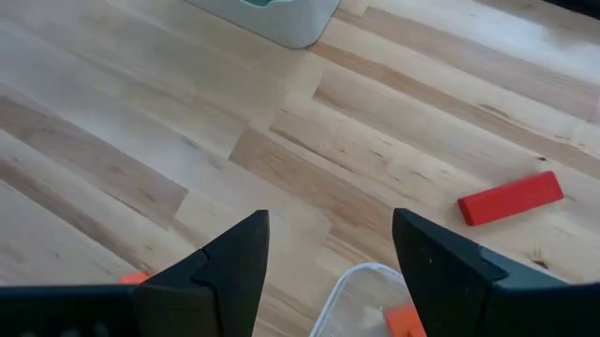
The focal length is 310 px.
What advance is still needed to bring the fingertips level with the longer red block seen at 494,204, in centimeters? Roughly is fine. 13 cm forward.
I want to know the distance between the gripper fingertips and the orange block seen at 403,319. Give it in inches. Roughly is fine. About 7 in.
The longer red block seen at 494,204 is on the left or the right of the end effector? Right, no doubt.
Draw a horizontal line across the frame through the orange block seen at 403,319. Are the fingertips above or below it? In the frame, the fingertips are above the orange block seen at 403,319.
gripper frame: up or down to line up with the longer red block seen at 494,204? It's down in the gripper's frame.
